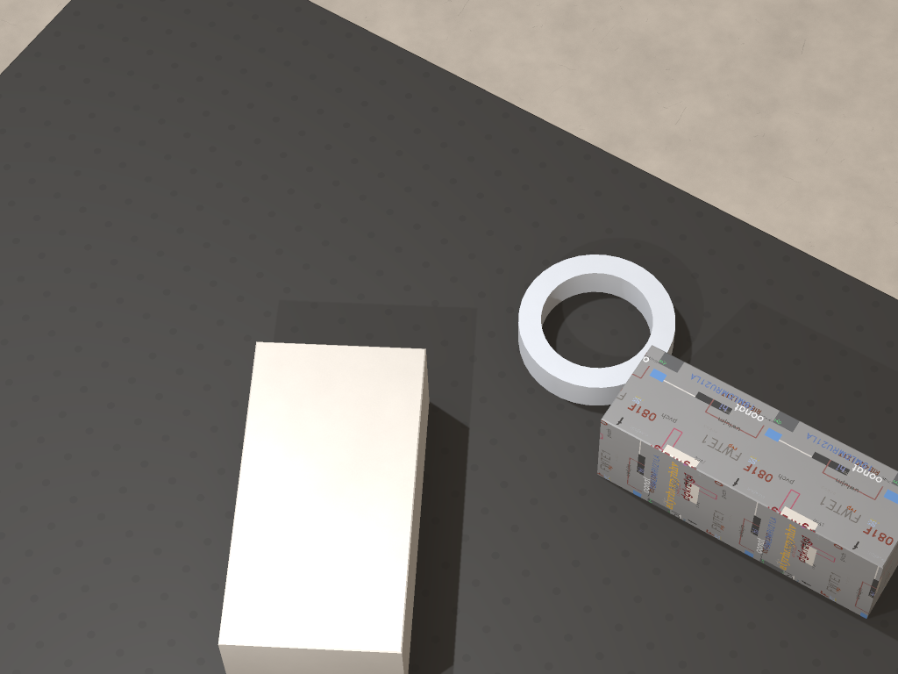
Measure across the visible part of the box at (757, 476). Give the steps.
Real size ≈ 9.5 cm
Endpoints: (723, 541), (790, 416)
Apparent size = √((790 - 723)² + (541 - 416)²) = 142 px
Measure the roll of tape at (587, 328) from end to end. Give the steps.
Real size ≈ 11.0 cm
Endpoints: (531, 375), (652, 275)
Apparent size = √((652 - 531)² + (375 - 275)²) = 157 px
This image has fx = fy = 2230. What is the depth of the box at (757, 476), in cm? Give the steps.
Depth = focal length · real size / apparent size = 2230 · 9.5 / 142 = 149.2 cm
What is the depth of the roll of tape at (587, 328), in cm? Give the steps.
Depth = focal length · real size / apparent size = 2230 · 11.0 / 157 = 156.2 cm
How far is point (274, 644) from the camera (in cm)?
134.6
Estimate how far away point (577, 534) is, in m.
1.46
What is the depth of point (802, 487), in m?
1.39
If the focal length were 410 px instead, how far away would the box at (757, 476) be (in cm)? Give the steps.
Depth = focal length · real size / apparent size = 410 · 9.5 / 142 = 27.4 cm
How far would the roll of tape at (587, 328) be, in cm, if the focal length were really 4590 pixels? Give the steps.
Depth = focal length · real size / apparent size = 4590 · 11.0 / 157 = 321.6 cm
